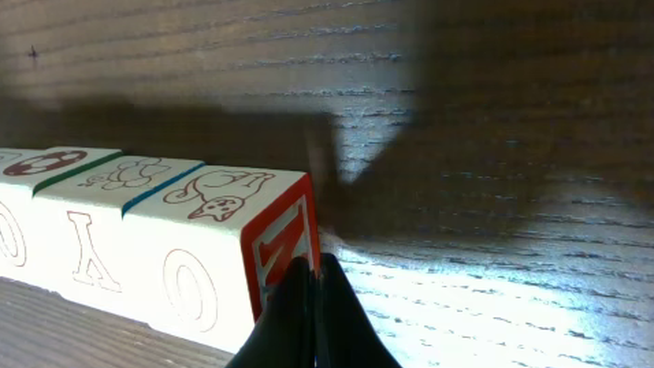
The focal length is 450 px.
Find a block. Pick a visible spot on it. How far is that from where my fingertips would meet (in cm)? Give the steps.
Where the fingertips would meet: pixel (304, 292), depth ≈ 9.5 cm
Block: pixel (219, 229), depth ≈ 8.1 cm
Forward = object depth - fingertip depth = 8.1 - 9.5 = -1.4 cm
Right of the fingertips ≈ -1.5 cm
Down from the fingertips ≈ -1.7 cm
Distance = √(forward² + right² + down²) = √((-1.4)² + (-1.5)² + (-1.7)²) = 2.7 cm
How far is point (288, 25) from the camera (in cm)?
9.5
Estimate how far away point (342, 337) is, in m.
0.06
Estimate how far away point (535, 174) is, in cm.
8.2
